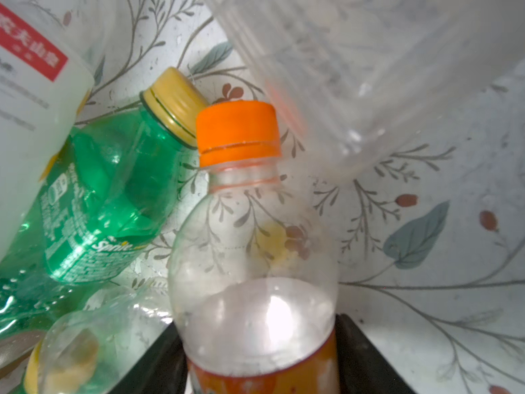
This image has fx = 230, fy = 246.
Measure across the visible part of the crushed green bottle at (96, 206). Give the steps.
Physical span ≈ 15.4 cm
Edges: (4, 337), (187, 80)
Apparent span = √((187 − 4)² + (337 − 80)²) = 315 px
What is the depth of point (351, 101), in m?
0.101
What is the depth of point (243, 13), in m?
0.109
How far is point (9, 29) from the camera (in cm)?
7.2
